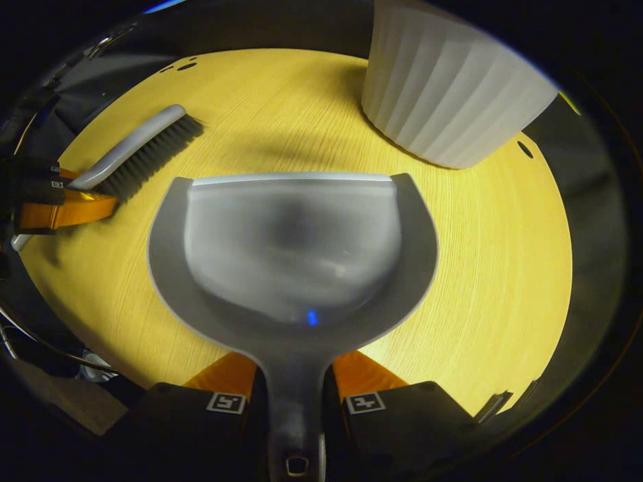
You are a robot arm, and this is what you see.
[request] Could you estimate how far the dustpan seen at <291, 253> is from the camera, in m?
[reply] It's 0.18 m away.
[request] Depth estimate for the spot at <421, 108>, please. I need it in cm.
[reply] Depth: 18 cm.
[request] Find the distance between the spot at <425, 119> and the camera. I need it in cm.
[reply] Looks like 19 cm.
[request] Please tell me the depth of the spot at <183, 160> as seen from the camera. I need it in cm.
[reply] It's 21 cm away.
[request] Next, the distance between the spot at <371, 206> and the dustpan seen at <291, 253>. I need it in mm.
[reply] It's about 84 mm.
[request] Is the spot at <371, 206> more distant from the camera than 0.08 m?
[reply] Yes.
